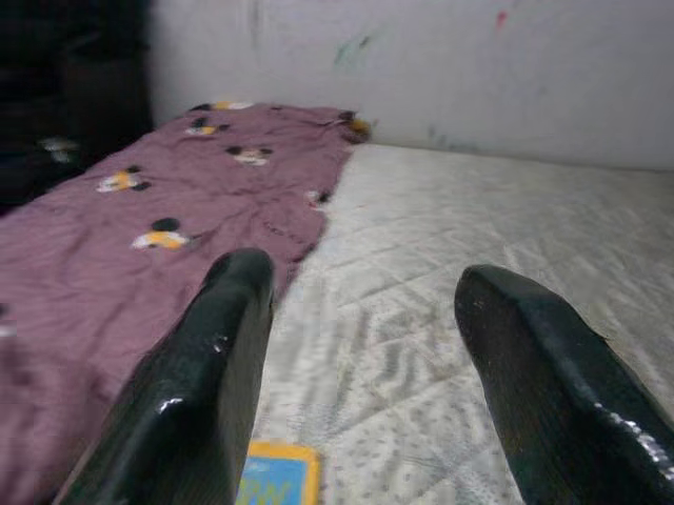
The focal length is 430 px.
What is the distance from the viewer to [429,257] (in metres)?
0.81

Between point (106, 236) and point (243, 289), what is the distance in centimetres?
82.9

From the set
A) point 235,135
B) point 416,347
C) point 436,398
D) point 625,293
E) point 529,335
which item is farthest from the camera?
point 235,135

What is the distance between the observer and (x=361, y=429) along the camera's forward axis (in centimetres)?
47.9

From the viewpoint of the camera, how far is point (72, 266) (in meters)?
0.70

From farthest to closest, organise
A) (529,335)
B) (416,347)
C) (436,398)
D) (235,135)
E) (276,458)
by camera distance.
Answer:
(235,135)
(416,347)
(436,398)
(276,458)
(529,335)

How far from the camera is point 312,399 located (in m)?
0.51

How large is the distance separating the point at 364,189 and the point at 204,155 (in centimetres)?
44.1

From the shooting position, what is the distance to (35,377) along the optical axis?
40.9 centimetres

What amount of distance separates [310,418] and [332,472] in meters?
0.07

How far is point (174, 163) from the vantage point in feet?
3.57

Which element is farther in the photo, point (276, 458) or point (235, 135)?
point (235, 135)

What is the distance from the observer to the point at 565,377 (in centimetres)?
6.1

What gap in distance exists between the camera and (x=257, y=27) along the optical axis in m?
1.32

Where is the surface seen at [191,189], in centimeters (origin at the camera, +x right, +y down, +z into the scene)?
(-33.7, -14.9, 96.7)

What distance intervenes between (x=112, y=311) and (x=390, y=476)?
42.8 cm

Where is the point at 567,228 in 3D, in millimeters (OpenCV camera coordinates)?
(500, -60, 937)

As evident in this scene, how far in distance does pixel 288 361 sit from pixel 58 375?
0.836ft

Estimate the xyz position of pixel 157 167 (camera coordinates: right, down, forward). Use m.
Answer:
(-0.454, -0.219, 1.060)

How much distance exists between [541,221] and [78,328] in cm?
91.2

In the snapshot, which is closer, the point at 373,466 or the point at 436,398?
the point at 373,466

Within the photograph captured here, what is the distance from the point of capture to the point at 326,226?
0.89 meters

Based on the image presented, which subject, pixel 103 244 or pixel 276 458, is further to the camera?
pixel 103 244
